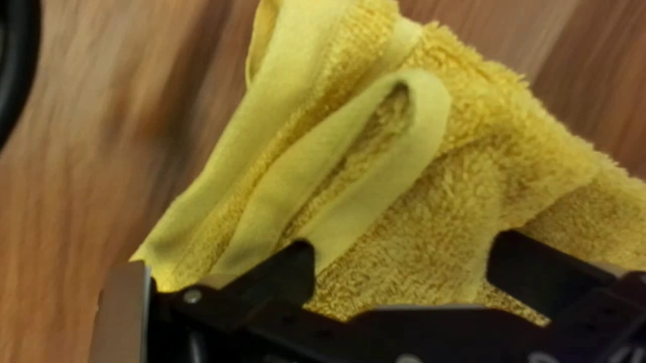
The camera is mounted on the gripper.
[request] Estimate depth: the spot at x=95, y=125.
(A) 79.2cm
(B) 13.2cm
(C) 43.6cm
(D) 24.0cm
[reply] (B)
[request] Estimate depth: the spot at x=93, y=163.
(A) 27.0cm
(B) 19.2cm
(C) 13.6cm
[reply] (C)
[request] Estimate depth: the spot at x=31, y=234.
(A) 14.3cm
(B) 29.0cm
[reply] (A)
